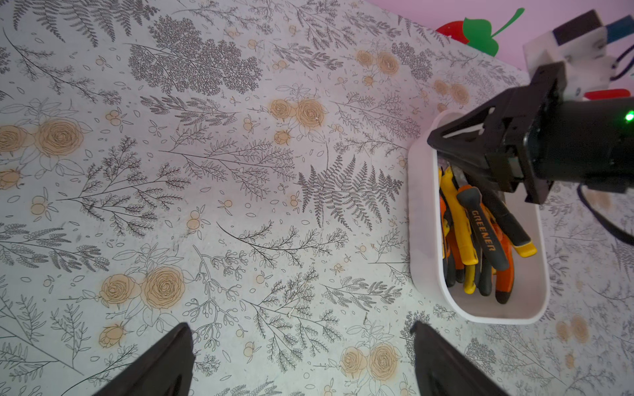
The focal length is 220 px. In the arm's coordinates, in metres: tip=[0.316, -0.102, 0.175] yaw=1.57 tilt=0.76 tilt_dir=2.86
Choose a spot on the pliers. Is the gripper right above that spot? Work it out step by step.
Pliers: pixel (479, 236)
Going straight down, the gripper lands at: (272, 290)
Error right in the picture ≈ 0.234 m
Error up in the picture ≈ 0.057 m
Picture right, in the arm's axes = (cos(yaw), sin(yaw)) = (cos(1.57), sin(1.57)) = (0.001, 1.000)
Picture up, in the arm's axes = (-sin(yaw), cos(yaw)) = (-1.000, 0.001)
Move = error right * picture right + error up * picture up = 0.234 * (0.001, 1.000) + 0.057 * (-1.000, 0.001) = (-0.057, 0.234) m
Target = tip + move = (0.316, -0.102) + (-0.057, 0.234) = (0.259, 0.132) m
Distance to move = sqrt((-0.057)^2 + 0.234^2) = 0.241 m
Lined up (within 0.02 m)? 0.241 >= 0.02, so no
